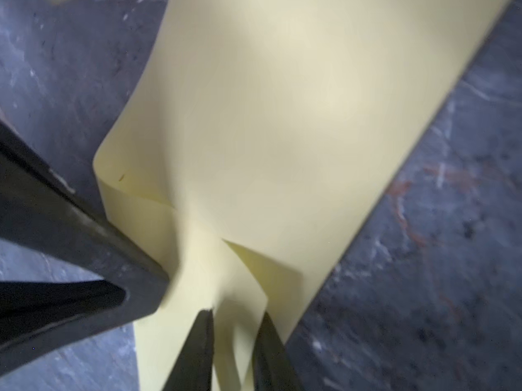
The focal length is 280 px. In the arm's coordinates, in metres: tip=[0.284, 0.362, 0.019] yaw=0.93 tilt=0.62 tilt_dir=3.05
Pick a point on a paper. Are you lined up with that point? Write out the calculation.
Paper: pixel (321, 35)
Spot straight below the gripper: (233, 320)
Offset right in the image ≈ 0.030 m
Offset up in the image ≈ 0.090 m
Image right, in the arm's axes = (cos(yaw), sin(yaw)) = (cos(0.93), sin(0.93)) = (0.598, 0.802)
Image up, in the arm's axes = (-sin(yaw), cos(yaw)) = (-0.802, 0.598)
Move = offset right × image right + offset up × image up = 0.030 × (0.598, 0.802) + 0.090 × (-0.802, 0.598) = (-0.054, 0.078) m
Target = tip + move = (0.284, 0.362) + (-0.054, 0.078) = (0.230, 0.440) m
Distance to move = √((-0.054)² + 0.078²) = 0.095 m
Lined up (within 0.02 m)? 0.095 ≥ 0.02, so no
